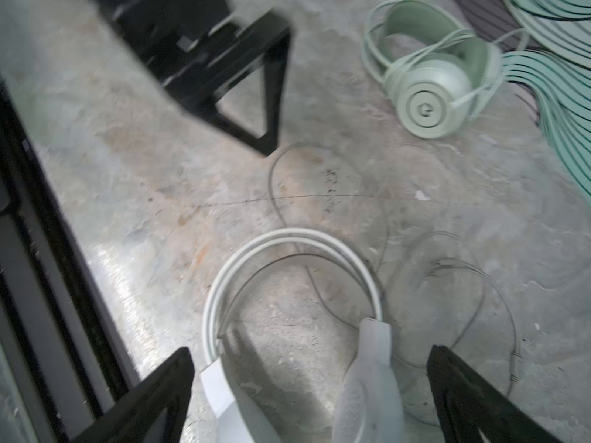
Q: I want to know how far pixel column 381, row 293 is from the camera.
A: 0.316 metres.
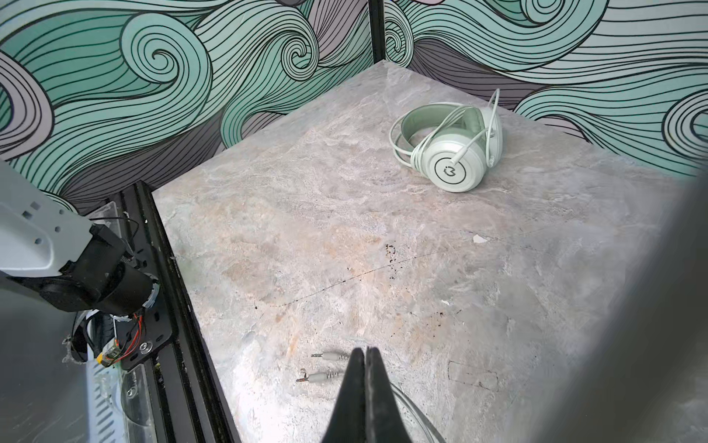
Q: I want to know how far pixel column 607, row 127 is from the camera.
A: 0.463 metres.
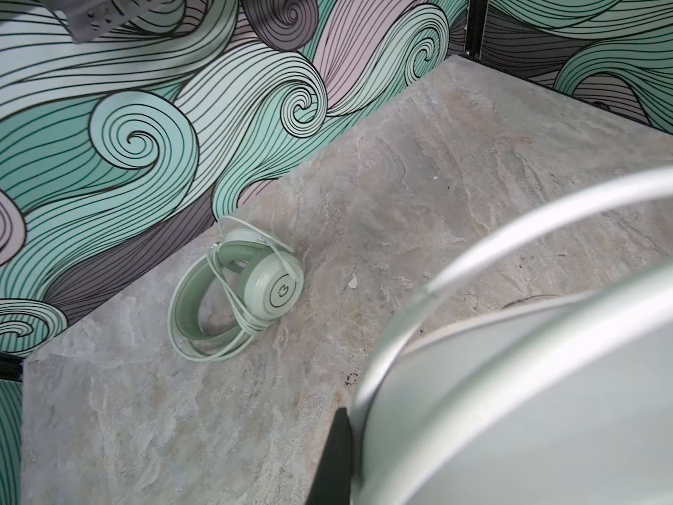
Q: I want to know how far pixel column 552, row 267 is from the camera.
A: 0.389 metres.
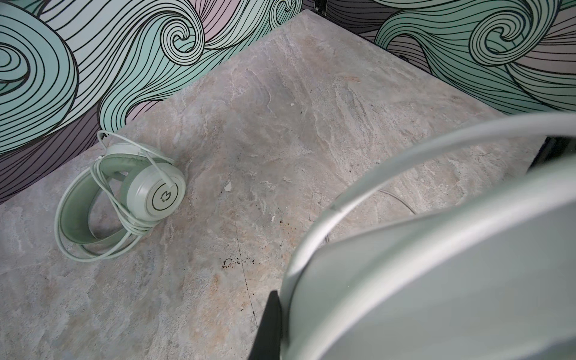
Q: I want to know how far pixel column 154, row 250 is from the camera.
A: 0.371 metres.
